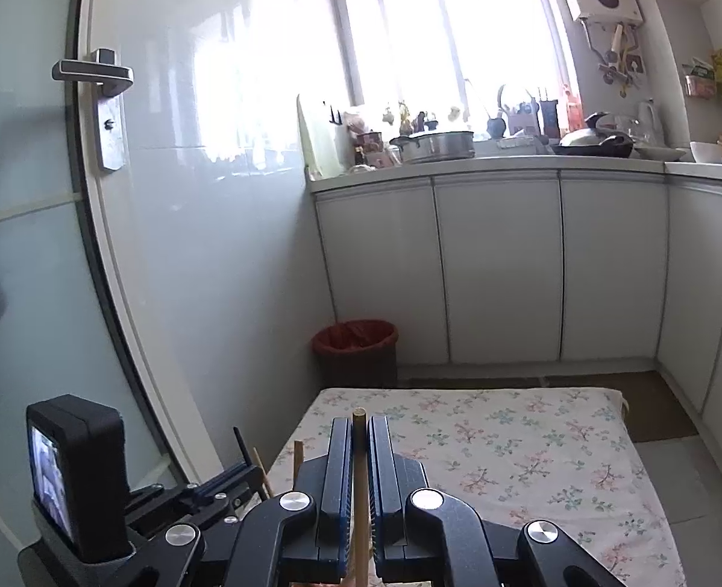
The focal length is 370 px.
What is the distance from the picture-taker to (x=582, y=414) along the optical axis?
552 mm

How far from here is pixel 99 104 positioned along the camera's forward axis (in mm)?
326

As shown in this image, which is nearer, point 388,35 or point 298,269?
point 298,269

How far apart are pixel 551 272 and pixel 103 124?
1176 millimetres

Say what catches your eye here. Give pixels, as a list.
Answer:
- single wooden chopstick [361,543]

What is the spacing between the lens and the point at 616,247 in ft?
3.21

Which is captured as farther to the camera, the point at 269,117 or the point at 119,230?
the point at 269,117

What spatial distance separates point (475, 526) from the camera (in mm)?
62

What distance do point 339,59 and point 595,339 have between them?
5.444 feet

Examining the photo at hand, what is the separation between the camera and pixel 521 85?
4.612 ft

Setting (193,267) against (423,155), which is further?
(423,155)

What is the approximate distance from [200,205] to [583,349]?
1.22 meters

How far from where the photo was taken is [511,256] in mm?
1094

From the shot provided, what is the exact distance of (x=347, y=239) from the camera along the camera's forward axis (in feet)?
4.05

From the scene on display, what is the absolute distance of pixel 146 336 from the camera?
1.368ft

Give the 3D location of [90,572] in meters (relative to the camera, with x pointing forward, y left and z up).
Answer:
(0.083, 0.106, -0.103)

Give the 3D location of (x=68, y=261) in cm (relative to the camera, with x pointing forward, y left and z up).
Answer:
(32.1, 32.5, 4.6)

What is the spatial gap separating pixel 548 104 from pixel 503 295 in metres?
0.96
